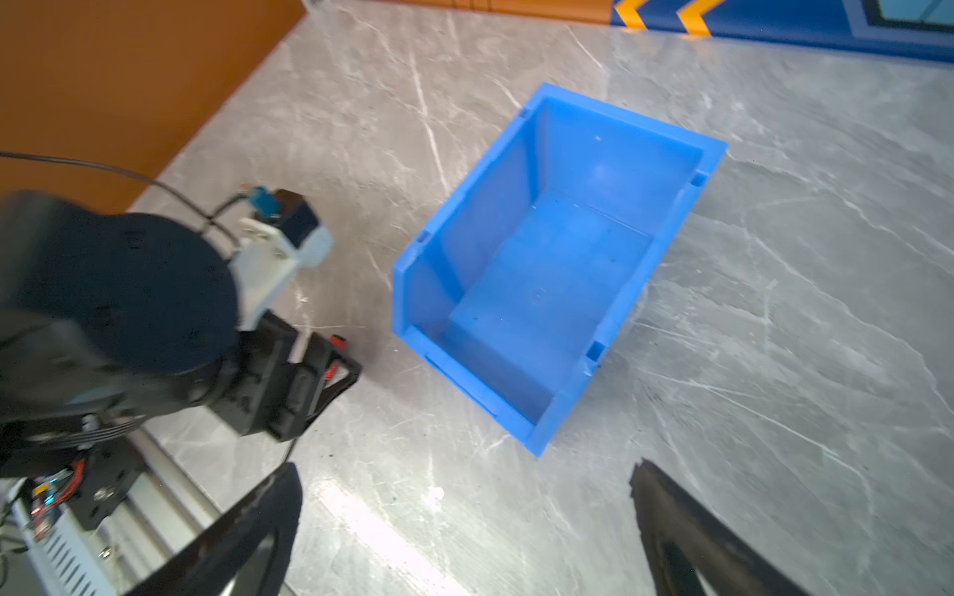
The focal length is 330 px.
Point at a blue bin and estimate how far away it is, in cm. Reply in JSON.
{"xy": [521, 276], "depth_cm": 34.1}
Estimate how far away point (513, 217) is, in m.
0.35
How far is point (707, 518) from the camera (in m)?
0.07
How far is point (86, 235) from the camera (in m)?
0.11
